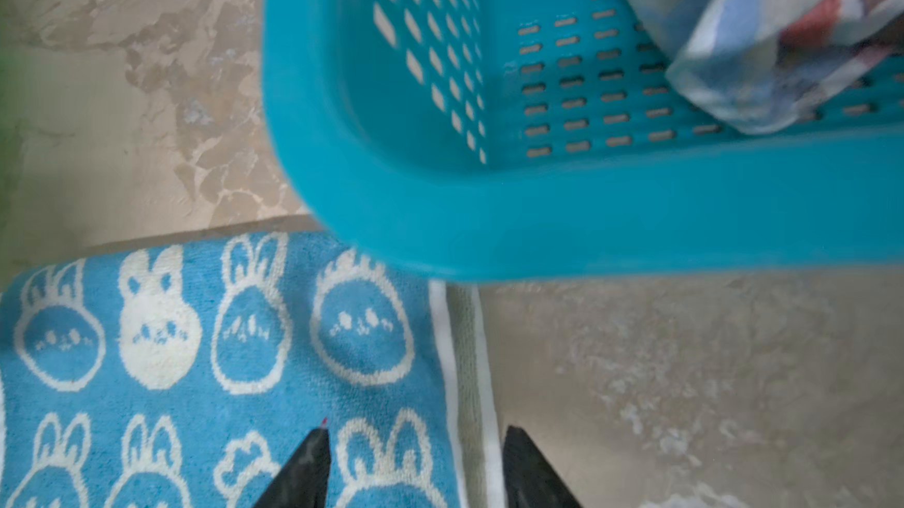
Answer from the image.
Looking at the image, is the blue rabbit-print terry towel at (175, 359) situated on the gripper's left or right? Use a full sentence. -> In this image, the blue rabbit-print terry towel sits on the gripper's left.
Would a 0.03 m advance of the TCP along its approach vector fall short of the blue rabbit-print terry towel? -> yes
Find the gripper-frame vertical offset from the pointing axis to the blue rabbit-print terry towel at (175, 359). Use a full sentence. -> The gripper's vertical error to the blue rabbit-print terry towel at (175, 359), expressed in its own frame, is 0.034 m down.
